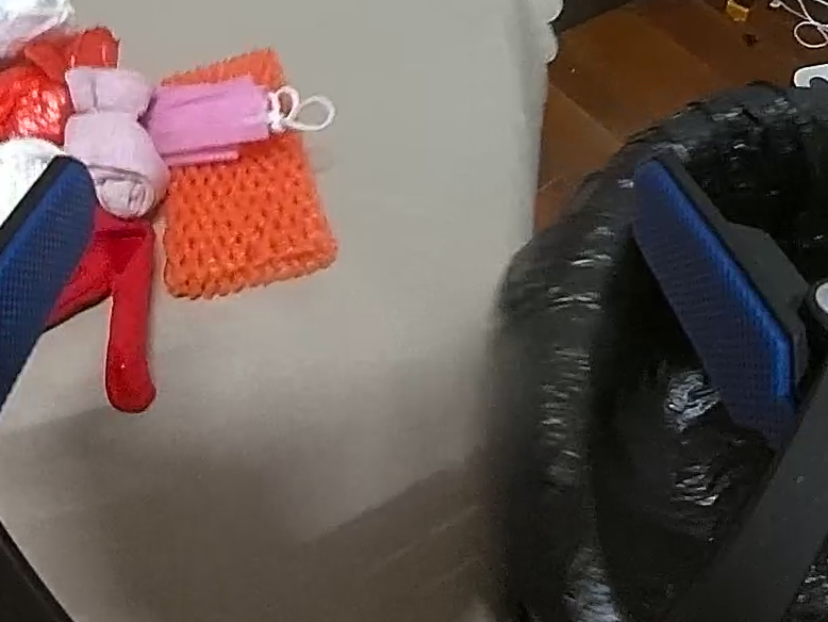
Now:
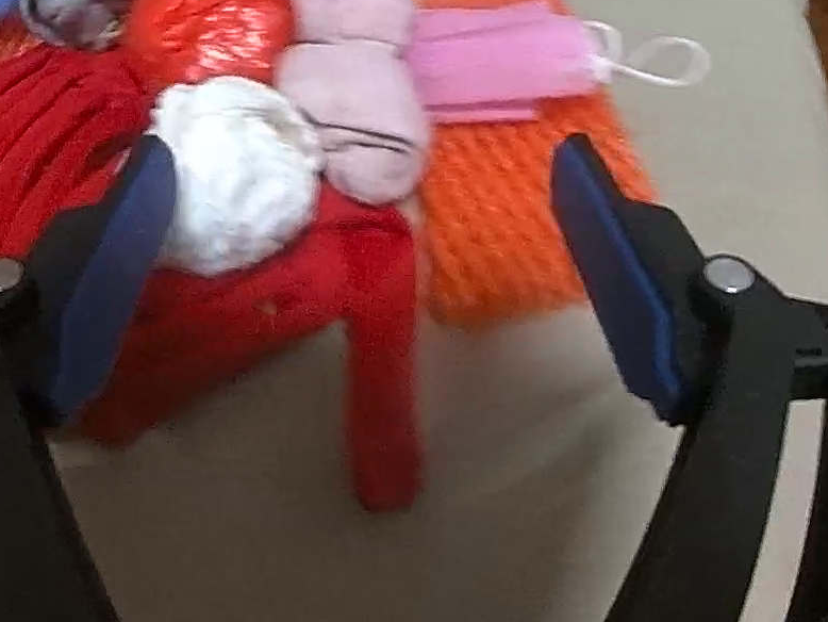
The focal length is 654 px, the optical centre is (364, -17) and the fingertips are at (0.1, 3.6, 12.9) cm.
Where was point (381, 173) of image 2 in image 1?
[127, 197]
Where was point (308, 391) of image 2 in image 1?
[87, 339]
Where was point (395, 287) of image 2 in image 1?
[135, 271]
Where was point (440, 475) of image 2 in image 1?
[167, 387]
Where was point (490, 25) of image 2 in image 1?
[205, 95]
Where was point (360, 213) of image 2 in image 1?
[119, 224]
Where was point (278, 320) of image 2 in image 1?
[69, 293]
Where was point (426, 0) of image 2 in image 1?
[178, 78]
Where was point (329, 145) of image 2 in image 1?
[96, 180]
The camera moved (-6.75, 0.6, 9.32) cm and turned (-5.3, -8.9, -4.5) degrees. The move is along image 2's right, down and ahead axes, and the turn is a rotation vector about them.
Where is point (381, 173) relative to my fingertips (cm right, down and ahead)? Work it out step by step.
Same point in image 1: (127, 197)
Lens distortion: too large to triangulate
Depth ≈ 16.7 cm
Right of the camera ≈ 0.4 cm
Down from the camera ≈ 5.0 cm
Offset = (right, down, depth) - fingertips = (0.4, 5.0, 16.7) - (0.1, 3.6, 12.9) = (0.3, 1.4, 3.8) cm
Between the fingers? no
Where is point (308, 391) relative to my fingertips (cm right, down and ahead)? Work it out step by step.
Same point in image 1: (87, 339)
Lens distortion: too large to triangulate
Depth ≈ 14.1 cm
Right of the camera ≈ -1.4 cm
Down from the camera ≈ 10.2 cm
Offset = (right, down, depth) - fingertips = (-1.4, 10.2, 14.1) - (0.1, 3.6, 12.9) = (-1.5, 6.6, 1.2) cm
Between the fingers? no
